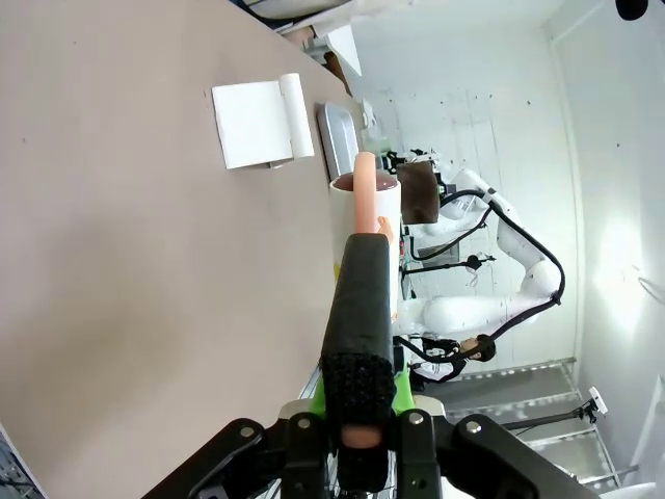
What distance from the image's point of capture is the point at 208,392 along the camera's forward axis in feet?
1.101

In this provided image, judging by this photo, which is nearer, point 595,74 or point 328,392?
point 328,392

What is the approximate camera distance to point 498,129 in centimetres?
341.7

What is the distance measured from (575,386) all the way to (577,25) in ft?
12.099

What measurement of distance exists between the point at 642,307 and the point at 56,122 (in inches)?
129.07

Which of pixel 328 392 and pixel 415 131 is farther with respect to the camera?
pixel 415 131

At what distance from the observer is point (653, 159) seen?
1.843 m

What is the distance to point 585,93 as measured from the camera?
262.2cm

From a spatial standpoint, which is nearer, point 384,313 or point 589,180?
point 384,313

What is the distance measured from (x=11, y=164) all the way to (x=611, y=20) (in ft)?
10.719

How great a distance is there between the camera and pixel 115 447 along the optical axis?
0.215m

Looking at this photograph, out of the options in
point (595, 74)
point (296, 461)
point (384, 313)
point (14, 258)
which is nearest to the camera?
point (296, 461)

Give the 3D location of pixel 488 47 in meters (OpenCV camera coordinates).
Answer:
(1.589, -2.117, 3.227)

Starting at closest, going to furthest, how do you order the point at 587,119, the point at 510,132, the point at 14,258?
the point at 14,258
the point at 587,119
the point at 510,132

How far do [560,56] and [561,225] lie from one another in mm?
1742

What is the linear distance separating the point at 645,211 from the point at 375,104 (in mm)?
2745

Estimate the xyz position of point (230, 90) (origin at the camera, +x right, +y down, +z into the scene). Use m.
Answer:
(-0.124, -0.196, 0.412)

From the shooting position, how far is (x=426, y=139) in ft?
11.919

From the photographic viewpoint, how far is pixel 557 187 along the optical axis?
334.7cm

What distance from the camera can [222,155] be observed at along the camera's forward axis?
0.420 metres

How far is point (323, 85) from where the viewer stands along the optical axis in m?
0.914

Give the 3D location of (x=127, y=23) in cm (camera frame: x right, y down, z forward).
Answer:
(-19.1, -21.4, 26.6)

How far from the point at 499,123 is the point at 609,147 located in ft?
3.987
